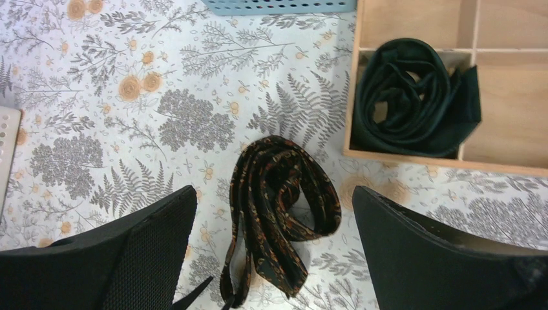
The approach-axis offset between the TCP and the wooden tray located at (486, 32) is 22.0 centimeters.
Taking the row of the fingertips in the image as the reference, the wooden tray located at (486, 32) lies above it.
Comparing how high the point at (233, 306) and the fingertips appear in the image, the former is lower.
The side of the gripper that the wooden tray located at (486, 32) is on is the right.
